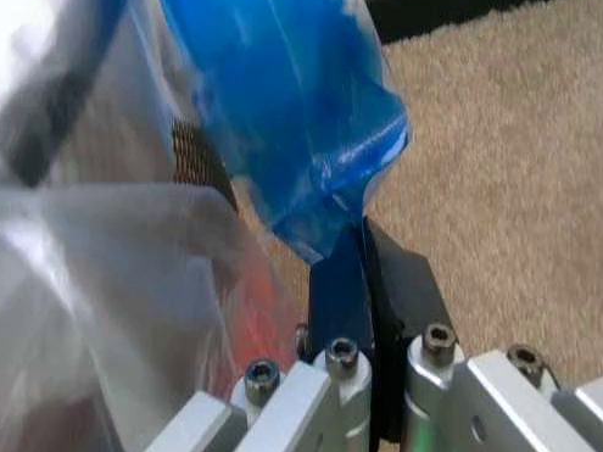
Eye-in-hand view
<question>Between the point at (480, 274) and the point at (330, 140), what's the distance, in cm? Number only.</question>
<answer>23.3</answer>
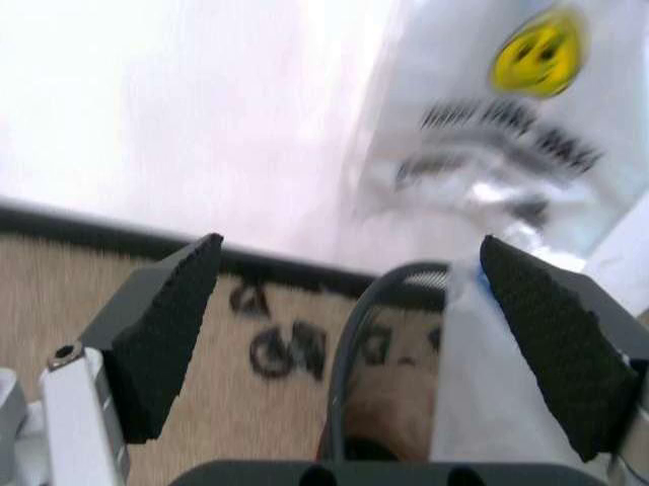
<question>Between the point at (342, 148) and the point at (284, 291), what's the distance, in cm? Number only.</question>
<answer>22.5</answer>
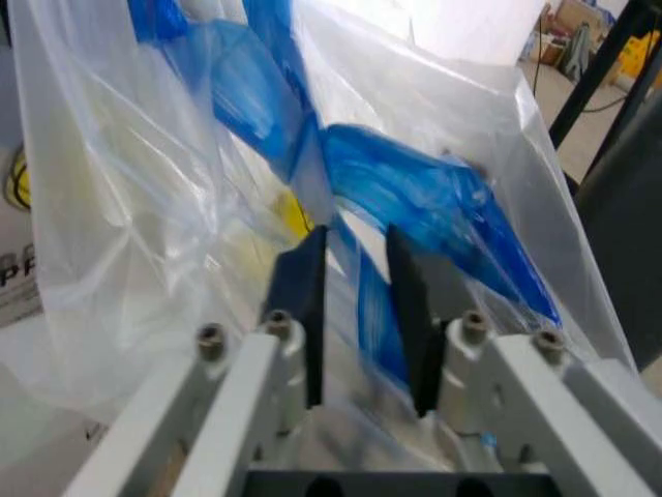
<question>Between the point at (49, 24) and the point at (87, 37), what's the distance, in cm? Number only.</question>
<answer>1.8</answer>
